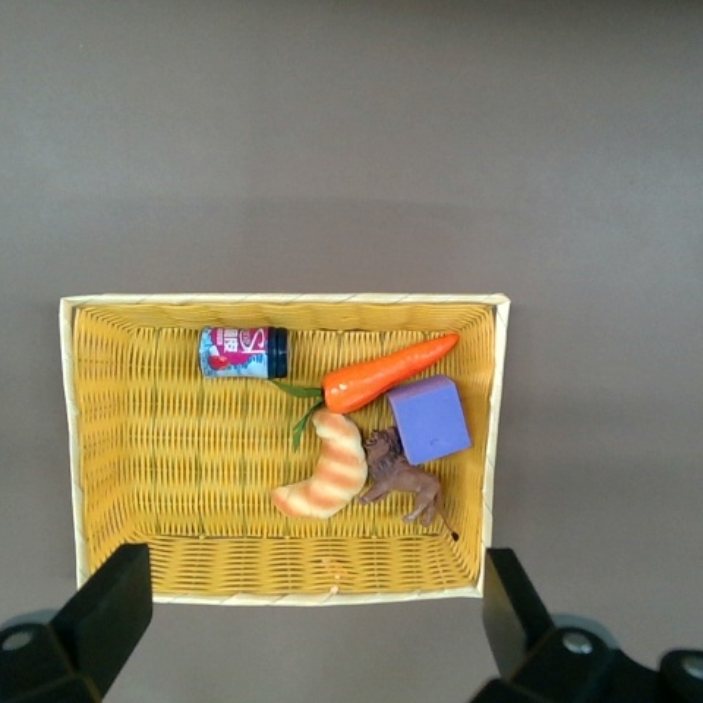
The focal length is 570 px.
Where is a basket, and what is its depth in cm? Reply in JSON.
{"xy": [179, 453], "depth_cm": 56.8}
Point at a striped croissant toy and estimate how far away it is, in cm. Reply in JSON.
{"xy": [339, 476], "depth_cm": 54.3}
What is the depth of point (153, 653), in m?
0.60
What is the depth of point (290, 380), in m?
0.56
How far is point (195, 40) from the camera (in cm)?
51.6
